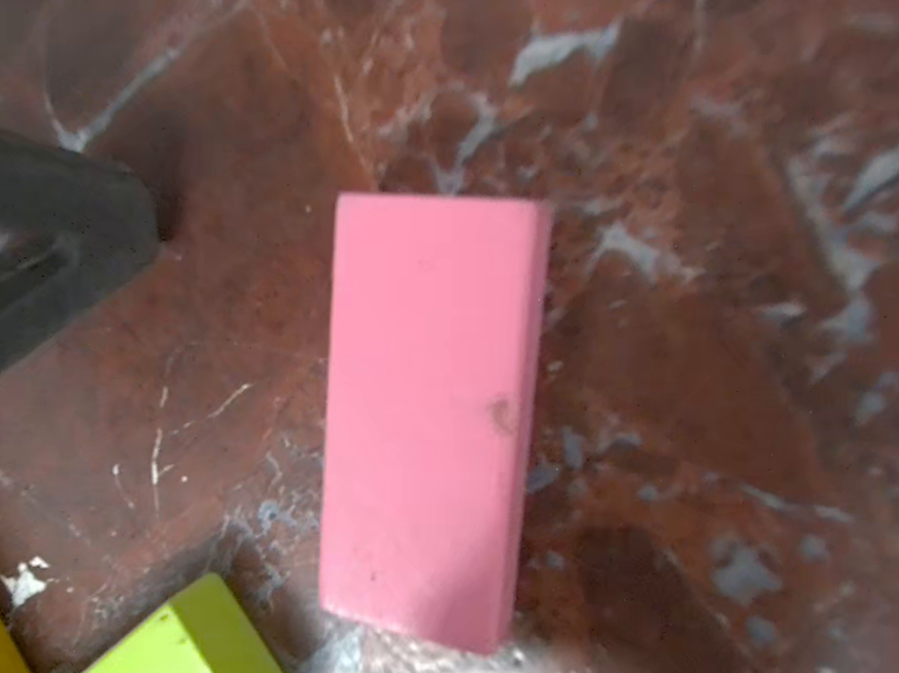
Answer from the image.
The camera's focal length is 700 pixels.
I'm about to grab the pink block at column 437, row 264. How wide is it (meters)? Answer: 0.03 meters
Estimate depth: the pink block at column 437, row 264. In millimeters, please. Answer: 96 millimeters
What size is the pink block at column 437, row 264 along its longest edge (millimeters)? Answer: 60 millimeters
